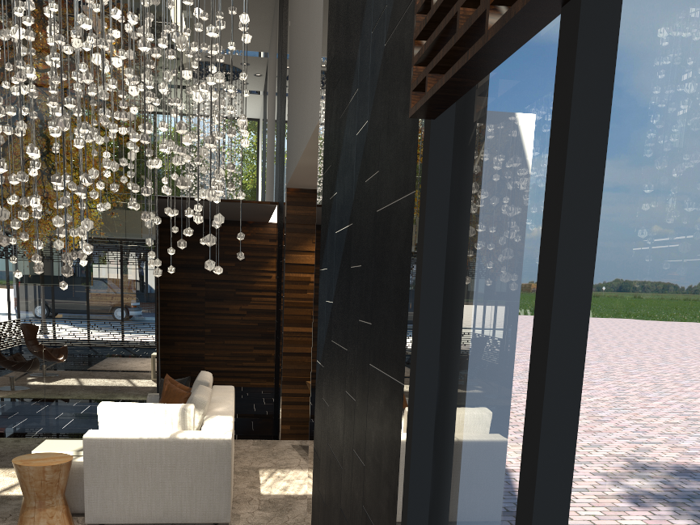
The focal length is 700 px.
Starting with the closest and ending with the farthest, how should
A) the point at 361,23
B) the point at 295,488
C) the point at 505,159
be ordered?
the point at 505,159 → the point at 361,23 → the point at 295,488

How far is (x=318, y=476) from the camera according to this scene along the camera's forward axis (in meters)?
4.00

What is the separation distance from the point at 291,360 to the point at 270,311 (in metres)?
4.31

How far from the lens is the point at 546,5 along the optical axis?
3.48 feet

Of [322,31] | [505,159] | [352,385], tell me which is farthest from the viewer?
[322,31]

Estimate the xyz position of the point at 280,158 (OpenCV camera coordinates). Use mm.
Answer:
(-848, -1220, 8956)

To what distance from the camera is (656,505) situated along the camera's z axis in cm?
79

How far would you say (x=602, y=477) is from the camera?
911 millimetres

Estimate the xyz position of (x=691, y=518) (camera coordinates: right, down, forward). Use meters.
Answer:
(0.37, 0.27, 0.72)

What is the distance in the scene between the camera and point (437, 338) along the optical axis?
67.4 inches

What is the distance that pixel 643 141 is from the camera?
92 cm

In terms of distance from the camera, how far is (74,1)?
304 centimetres

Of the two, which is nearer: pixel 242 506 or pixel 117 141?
pixel 242 506

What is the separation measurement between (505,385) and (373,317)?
132 cm

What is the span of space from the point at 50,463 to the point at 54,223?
2.26m

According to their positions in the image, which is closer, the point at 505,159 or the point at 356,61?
the point at 505,159

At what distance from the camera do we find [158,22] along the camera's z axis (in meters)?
8.16

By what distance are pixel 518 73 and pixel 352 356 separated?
1.84 metres

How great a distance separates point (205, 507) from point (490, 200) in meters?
4.00

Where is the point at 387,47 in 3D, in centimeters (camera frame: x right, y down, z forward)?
(13, -71, 260)

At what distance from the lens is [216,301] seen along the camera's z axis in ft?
39.1

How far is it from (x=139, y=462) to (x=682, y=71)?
4536 mm

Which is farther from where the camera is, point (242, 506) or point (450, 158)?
point (242, 506)
